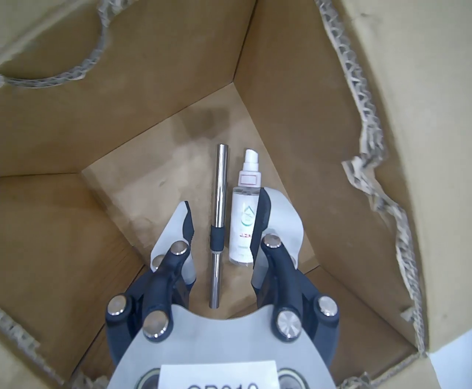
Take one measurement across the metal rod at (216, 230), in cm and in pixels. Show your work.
True span ≈ 22.2 cm
Edge pixels: (213, 308), (221, 144)
Span in pixels = √((221 - 213)² + (308 - 144)²) = 164 px
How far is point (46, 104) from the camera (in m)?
0.095
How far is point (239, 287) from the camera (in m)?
0.267
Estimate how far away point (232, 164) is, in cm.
23.4
